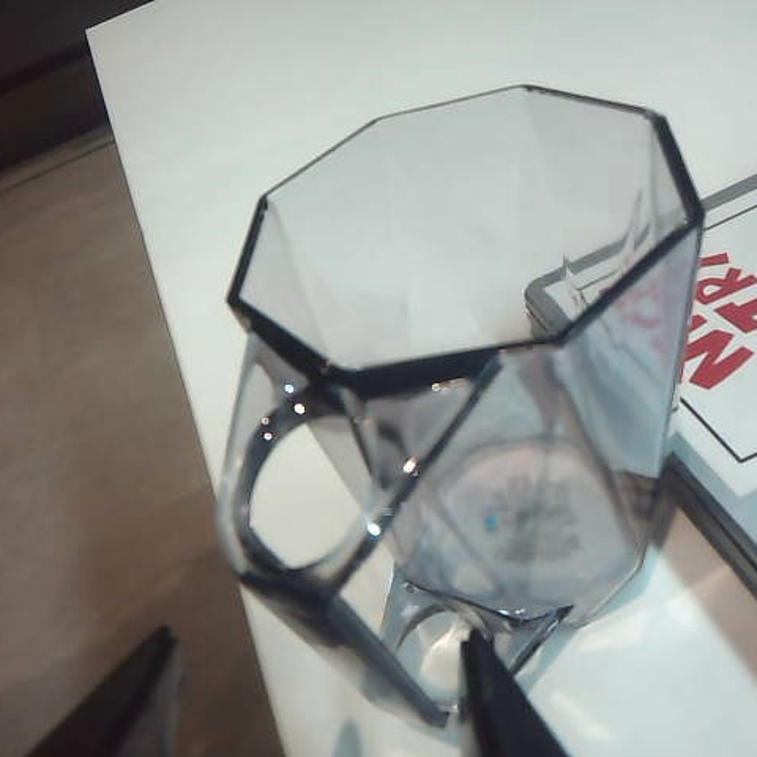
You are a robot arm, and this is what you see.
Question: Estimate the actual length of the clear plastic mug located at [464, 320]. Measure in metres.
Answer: 0.119 meters

